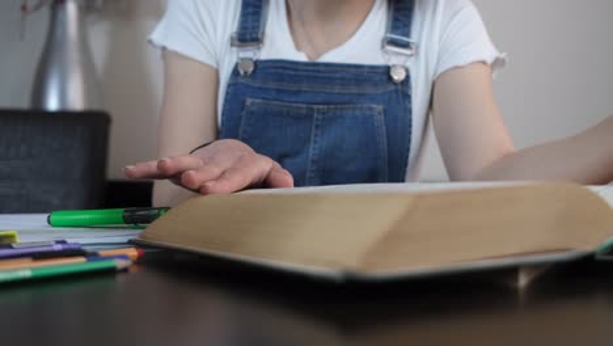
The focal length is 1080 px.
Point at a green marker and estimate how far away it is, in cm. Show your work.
Position in the image: (104, 216)
Opposite edges: (47, 219), (165, 212)
Apparent span = sqrt((165 - 47)^2 + (219 - 212)^2) = 118 px
Actual span: about 11.5 cm
Distance = focal length * actual span / apparent span = 1080 * 11.5 / 118 = 105.3 cm
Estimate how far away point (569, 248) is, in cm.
77.6
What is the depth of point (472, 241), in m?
0.746
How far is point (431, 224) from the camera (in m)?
0.737
